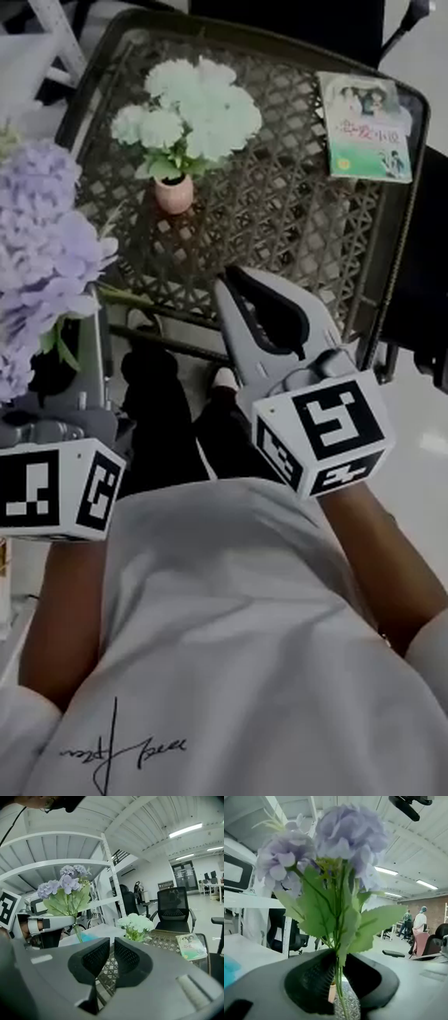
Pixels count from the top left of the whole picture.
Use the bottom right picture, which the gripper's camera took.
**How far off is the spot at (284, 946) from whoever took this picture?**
61.1 centimeters

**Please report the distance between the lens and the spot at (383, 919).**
9.3 centimeters

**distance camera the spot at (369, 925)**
9.5 centimeters

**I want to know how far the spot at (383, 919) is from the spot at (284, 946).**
74.8 centimeters

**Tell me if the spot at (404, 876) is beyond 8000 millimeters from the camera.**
no

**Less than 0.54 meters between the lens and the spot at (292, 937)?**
no

